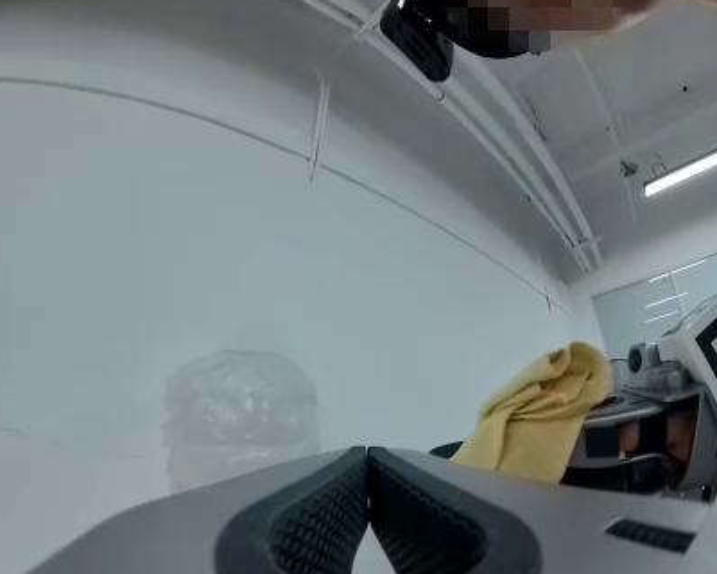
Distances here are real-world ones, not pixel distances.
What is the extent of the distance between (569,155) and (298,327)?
3.421m

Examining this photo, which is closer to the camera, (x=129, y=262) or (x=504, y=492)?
(x=504, y=492)

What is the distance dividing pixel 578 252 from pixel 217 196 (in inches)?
133.85

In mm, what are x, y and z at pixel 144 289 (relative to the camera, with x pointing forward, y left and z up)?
(506, 470, 4)

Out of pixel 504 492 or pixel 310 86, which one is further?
pixel 310 86

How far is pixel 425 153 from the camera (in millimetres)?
1587

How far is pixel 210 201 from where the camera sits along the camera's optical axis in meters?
0.673

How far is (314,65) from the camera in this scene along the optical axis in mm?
1203

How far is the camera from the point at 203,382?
12.48 inches

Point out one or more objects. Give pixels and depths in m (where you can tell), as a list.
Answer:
- bottle (239, 413): 0.311 m
- cloth (545, 406)

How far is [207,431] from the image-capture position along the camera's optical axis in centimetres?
29.1

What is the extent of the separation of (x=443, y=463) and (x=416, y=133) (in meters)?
1.894

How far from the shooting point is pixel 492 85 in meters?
1.147

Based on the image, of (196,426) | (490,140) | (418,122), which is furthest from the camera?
(418,122)

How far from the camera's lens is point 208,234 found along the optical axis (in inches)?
25.26

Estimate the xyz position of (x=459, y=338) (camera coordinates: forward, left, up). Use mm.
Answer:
(1145, -453, -223)

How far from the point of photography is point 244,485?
0.069 metres

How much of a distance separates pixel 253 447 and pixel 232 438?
0.101ft
